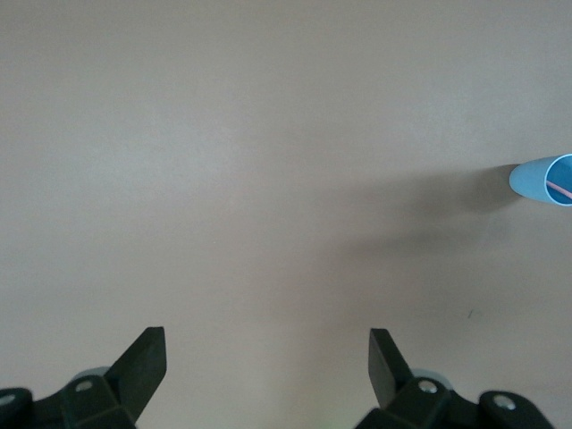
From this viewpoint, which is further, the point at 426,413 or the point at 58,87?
the point at 58,87

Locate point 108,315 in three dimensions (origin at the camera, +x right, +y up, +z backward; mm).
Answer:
(-343, -186, -654)

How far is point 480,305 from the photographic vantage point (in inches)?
25.74

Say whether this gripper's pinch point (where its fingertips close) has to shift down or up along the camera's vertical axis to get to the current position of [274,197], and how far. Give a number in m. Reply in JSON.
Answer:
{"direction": "up", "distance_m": 0.099}

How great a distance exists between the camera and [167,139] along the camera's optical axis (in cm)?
60.9

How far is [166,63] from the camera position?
1.940 feet

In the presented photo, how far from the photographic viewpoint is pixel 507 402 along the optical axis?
0.308ft

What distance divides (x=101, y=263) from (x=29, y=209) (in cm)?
15.9

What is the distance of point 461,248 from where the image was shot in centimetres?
63.8

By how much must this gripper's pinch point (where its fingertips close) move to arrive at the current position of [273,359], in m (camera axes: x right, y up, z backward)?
(-0.020, -0.211, -0.503)

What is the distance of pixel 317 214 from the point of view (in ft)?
2.06

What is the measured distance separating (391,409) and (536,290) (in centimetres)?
71.8

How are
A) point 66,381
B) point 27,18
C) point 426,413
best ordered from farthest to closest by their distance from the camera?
point 66,381 > point 27,18 > point 426,413

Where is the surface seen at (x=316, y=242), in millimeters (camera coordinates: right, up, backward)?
(51, -44, -636)

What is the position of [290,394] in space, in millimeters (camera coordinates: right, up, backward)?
(2, -347, -678)

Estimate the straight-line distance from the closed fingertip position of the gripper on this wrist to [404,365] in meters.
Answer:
0.07

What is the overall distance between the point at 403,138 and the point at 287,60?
0.24 metres

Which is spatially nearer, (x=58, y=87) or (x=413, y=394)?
(x=413, y=394)

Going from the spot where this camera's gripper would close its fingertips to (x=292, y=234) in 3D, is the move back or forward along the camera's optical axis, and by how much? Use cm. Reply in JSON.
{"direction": "forward", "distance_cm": 46.9}

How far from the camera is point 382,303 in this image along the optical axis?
2.141 feet

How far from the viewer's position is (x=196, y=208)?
62.6 cm

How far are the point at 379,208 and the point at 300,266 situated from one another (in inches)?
7.02

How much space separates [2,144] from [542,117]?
0.96m

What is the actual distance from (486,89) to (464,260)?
306 millimetres

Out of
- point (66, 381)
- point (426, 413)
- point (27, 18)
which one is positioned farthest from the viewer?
point (66, 381)

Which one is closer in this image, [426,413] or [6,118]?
[426,413]

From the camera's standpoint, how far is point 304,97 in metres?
0.60
